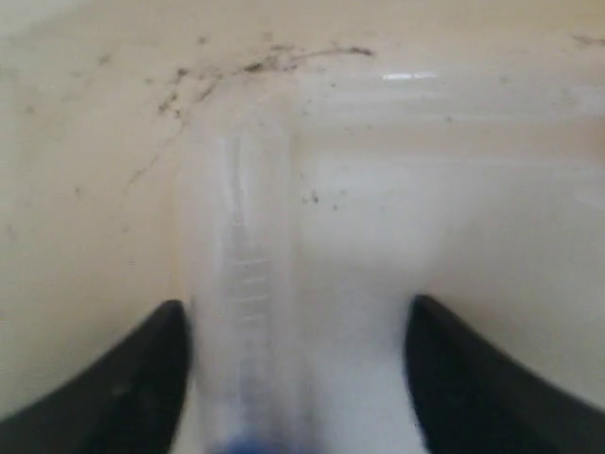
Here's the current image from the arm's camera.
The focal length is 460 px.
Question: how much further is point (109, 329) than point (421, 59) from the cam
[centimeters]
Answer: Approx. 2.7 centimeters

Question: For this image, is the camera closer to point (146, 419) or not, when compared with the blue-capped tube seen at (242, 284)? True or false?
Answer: True

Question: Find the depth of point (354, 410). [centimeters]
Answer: Approx. 11.8 centimeters

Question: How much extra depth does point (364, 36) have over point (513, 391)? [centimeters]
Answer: Approx. 2.3 centimeters

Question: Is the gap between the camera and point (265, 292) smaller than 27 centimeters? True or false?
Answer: True

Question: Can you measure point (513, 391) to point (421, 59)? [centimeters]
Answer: Approx. 6.5 centimeters

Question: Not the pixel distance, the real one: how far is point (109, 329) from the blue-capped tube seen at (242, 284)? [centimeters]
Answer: Approx. 3.8 centimeters

